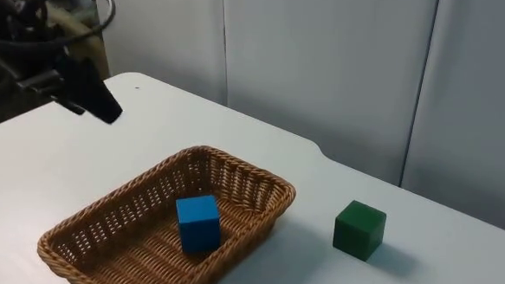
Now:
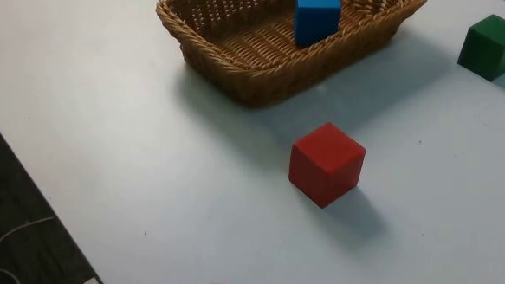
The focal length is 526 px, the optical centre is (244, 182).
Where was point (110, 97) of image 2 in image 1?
out of view
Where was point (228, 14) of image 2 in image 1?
[113, 231]
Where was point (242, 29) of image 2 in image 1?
[129, 243]
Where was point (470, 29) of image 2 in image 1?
[337, 219]
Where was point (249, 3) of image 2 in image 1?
[133, 217]
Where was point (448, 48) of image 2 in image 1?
[323, 230]
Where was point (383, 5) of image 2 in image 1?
[258, 200]
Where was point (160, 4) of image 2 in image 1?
[41, 244]
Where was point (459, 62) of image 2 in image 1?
[334, 245]
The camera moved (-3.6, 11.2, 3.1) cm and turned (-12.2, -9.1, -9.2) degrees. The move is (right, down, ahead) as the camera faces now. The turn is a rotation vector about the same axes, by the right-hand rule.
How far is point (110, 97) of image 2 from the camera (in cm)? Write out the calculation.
In image 1: out of view, so can't triangulate
Depth ≈ 60.2 cm
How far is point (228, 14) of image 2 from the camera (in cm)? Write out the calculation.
In image 1: (113, 231)
Lens distortion: small
Corrected for the turn = (113, 231) rotated by (12.2, 9.1, 9.2) degrees = (201, 104)
Parallax in y = 104 − 14 = 90 px
Pixels from centre = 104 − 182 = -78 px
Depth = (focal length × move down − pixels from centre × move ahead) / parallax = (526 × 11.2 − (-78) × 3.1) / 90 = (5891.2 − (-241.8)) / 90 = 6133 / 90 = 68.1 cm
